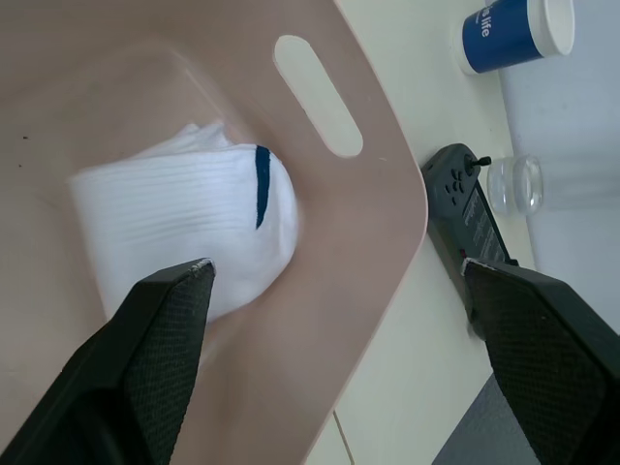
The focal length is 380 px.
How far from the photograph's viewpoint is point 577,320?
0.064m

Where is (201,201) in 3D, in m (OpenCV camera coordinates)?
(-0.048, -0.014, 0.172)

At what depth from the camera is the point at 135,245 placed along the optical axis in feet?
0.519

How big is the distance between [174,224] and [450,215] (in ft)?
0.802

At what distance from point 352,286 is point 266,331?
52mm

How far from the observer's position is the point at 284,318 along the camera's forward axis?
0.674ft

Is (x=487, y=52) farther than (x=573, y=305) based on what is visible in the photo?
Yes

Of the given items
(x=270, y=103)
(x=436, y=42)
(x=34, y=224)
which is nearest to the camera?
(x=34, y=224)

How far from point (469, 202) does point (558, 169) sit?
0.682 ft

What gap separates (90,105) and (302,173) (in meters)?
0.111

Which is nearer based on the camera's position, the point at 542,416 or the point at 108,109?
the point at 542,416

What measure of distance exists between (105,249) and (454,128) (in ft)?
1.165

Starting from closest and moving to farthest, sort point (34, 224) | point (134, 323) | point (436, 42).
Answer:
point (134, 323) → point (34, 224) → point (436, 42)

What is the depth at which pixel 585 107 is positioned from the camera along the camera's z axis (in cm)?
42.2

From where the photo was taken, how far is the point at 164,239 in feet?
0.536

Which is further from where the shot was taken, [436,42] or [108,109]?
[436,42]

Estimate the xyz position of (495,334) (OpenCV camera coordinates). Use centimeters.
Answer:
(4.3, 2.3, 8.7)

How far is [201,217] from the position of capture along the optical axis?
0.172m

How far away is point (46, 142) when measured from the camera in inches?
6.25

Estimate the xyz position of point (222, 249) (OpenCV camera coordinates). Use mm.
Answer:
(-41, 8, 180)

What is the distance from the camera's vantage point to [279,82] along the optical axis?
18.3 cm

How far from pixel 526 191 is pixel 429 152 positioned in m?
0.152

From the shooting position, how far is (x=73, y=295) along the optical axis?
0.164 meters
